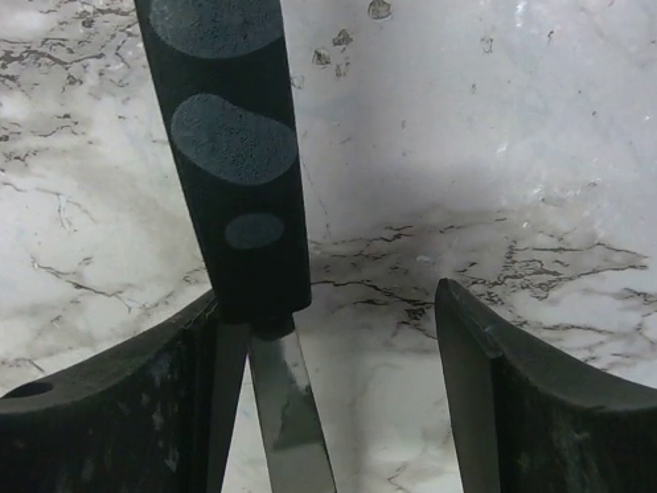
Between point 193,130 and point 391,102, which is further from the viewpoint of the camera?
point 391,102

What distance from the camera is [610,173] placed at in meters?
0.134

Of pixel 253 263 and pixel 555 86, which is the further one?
pixel 555 86

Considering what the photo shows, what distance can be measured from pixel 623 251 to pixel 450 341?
61mm

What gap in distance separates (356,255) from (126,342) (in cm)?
7.2

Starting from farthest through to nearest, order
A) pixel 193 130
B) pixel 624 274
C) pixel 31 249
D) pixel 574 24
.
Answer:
1. pixel 31 249
2. pixel 624 274
3. pixel 574 24
4. pixel 193 130

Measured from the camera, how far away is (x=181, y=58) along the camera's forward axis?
85 mm

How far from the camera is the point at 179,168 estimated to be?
95 millimetres

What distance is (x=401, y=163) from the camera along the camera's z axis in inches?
5.57

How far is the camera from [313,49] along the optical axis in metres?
0.134

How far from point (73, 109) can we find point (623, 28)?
0.490 ft

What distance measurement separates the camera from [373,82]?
13.5 cm

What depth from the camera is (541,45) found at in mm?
125

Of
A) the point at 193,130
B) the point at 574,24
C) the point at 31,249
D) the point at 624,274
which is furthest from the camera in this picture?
the point at 31,249

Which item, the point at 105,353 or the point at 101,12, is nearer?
the point at 105,353

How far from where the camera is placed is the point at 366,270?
0.508 feet

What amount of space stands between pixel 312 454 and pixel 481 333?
58 mm

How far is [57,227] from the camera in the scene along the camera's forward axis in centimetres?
16.6

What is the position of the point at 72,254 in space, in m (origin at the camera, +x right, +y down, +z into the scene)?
(-0.081, 0.002, 0.168)

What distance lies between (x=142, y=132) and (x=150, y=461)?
97 millimetres

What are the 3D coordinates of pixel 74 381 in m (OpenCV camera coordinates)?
(-0.039, 0.021, 0.082)

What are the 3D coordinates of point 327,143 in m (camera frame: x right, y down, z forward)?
(0.000, -0.029, 0.143)

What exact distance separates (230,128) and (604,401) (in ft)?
0.235
